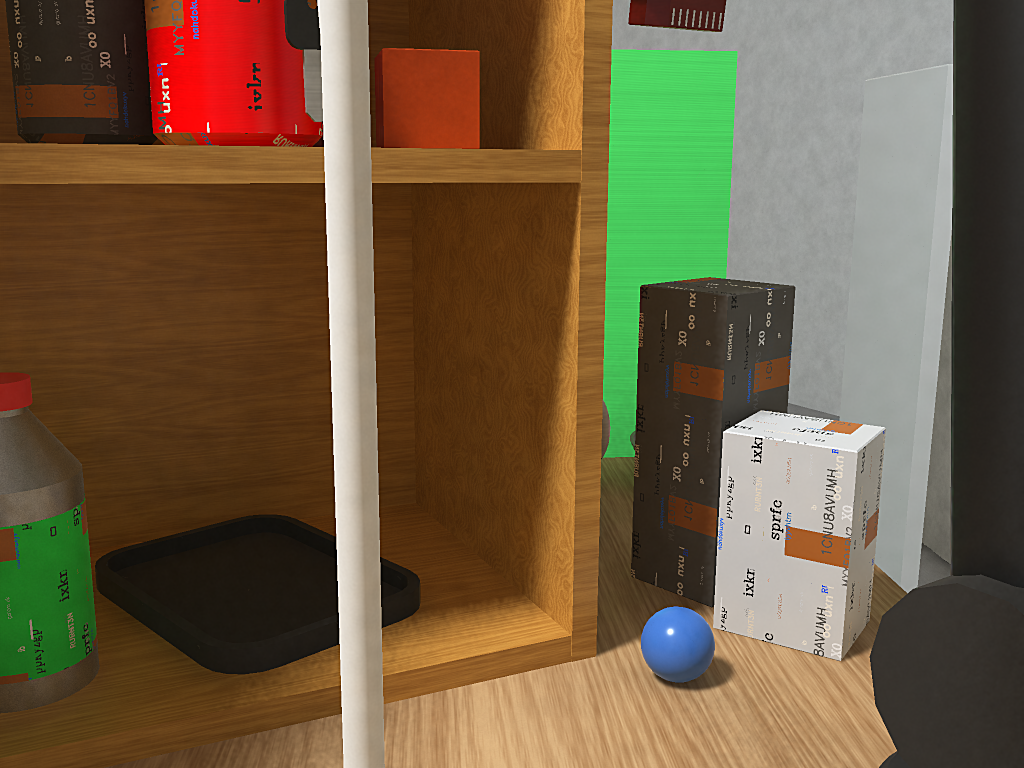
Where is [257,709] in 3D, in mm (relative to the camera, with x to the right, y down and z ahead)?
(-125, 159, 502)

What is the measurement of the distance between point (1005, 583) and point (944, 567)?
259.2cm

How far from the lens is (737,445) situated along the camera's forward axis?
0.591 metres

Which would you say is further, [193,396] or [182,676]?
[193,396]

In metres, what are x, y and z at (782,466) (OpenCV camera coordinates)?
(0.153, 0.047, 0.578)

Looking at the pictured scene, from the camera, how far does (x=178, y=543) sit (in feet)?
2.240

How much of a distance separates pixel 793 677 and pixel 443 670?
0.192 metres

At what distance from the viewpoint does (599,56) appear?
51.3 centimetres

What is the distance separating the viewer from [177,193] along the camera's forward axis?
26.69 inches

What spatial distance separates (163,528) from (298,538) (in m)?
0.097

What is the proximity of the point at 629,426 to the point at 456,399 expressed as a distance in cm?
48.1

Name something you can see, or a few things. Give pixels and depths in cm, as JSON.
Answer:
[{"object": "ball", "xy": [677, 644], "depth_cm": 53.7}, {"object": "block", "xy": [427, 98], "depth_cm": 52.1}]

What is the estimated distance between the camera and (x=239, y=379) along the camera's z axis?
0.719 m

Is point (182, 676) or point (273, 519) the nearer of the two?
point (182, 676)

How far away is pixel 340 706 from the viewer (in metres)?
0.521

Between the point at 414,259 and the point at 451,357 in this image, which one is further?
the point at 414,259

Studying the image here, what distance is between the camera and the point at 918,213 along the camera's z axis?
2.304 meters

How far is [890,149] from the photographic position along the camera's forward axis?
2441 millimetres
